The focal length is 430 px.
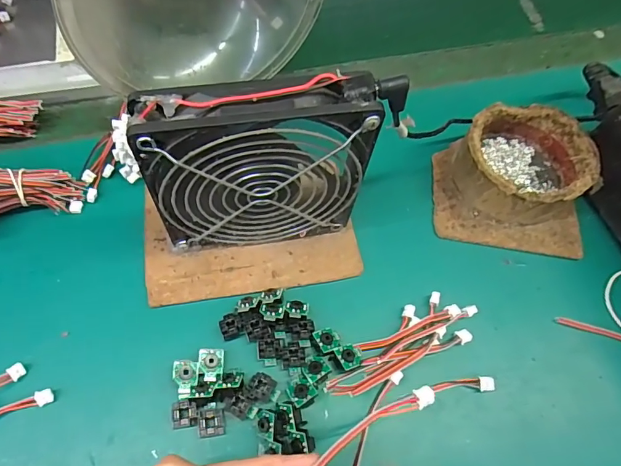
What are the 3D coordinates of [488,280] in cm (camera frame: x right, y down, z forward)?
(12.0, 3.2, 30.2)

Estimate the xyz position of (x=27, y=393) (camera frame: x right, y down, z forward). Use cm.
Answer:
(-16.7, 9.5, 23.9)

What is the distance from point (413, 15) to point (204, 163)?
1.076 ft

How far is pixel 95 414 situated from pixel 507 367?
0.25m

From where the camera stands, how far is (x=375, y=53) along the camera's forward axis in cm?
40.1

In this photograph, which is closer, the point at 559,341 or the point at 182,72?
the point at 559,341

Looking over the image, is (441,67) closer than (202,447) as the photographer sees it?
No

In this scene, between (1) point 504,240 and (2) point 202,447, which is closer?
(2) point 202,447

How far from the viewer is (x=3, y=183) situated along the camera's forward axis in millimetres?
269

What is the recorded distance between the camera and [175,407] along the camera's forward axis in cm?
23.9

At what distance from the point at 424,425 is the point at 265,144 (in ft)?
0.60

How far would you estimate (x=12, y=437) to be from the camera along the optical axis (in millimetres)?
229

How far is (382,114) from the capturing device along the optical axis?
0.20 m

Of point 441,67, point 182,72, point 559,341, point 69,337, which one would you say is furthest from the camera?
point 441,67

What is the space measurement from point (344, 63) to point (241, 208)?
0.690 ft

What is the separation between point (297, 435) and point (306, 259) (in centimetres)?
11.0

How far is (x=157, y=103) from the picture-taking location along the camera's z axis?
0.19 meters

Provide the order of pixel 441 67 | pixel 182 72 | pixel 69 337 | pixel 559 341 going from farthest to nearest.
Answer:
1. pixel 441 67
2. pixel 182 72
3. pixel 559 341
4. pixel 69 337

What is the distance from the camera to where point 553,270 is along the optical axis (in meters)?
0.31

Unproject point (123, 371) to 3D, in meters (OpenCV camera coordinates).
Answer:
(-0.113, 0.084, 0.248)

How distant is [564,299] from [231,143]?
0.25 metres

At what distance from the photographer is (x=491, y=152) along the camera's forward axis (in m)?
0.34

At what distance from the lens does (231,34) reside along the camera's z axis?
33.3 centimetres
